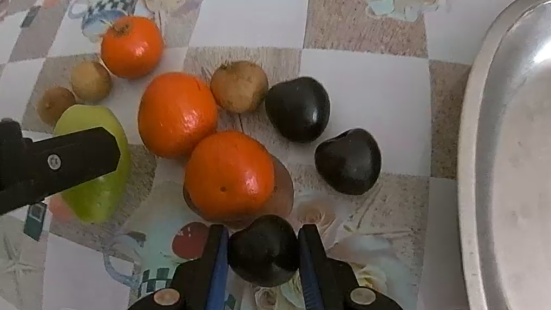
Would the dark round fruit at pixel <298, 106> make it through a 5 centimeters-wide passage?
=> Yep.
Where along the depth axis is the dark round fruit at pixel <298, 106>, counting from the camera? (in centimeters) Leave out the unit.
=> 13.7
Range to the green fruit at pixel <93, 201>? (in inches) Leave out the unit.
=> 5.0
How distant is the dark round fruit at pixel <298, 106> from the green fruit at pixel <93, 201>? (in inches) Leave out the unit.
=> 3.8
